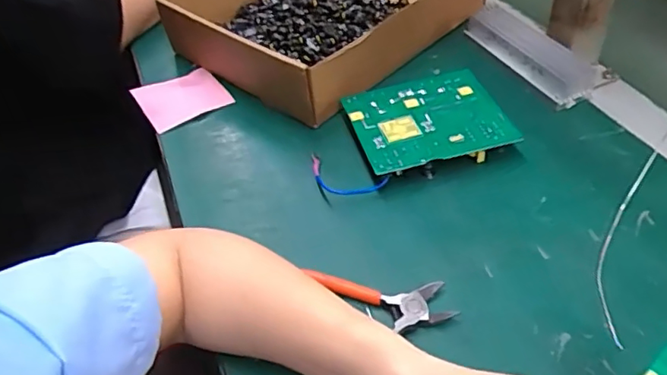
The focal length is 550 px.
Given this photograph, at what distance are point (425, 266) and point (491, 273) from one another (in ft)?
0.15

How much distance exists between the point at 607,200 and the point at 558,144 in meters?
0.07

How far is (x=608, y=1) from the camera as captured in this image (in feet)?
1.68

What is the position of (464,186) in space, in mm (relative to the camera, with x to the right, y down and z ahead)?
(110, -1, 465)

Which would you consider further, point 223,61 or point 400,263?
point 223,61

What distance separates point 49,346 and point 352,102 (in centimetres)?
34.4

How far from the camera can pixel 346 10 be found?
616mm

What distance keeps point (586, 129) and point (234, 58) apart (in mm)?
341

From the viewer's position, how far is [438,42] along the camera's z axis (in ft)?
2.02

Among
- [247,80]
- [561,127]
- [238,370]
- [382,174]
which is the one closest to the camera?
[238,370]

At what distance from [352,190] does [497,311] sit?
14.8 centimetres

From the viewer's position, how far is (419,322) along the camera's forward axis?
0.37 metres

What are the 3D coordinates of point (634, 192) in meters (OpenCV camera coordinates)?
(0.235, 0.004, 0.431)

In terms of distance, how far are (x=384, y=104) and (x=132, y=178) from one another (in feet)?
1.54

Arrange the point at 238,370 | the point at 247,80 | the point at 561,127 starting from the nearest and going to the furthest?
the point at 238,370 < the point at 561,127 < the point at 247,80

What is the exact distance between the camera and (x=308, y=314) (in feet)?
0.99

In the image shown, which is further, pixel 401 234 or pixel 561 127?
pixel 561 127

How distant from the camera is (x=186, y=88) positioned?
0.58 meters

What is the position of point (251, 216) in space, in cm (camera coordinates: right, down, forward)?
(-6.8, 2.4, 45.9)

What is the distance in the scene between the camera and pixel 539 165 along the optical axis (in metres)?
0.47

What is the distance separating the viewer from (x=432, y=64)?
586 millimetres

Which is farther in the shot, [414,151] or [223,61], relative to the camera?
[223,61]

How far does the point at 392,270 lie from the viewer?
415mm
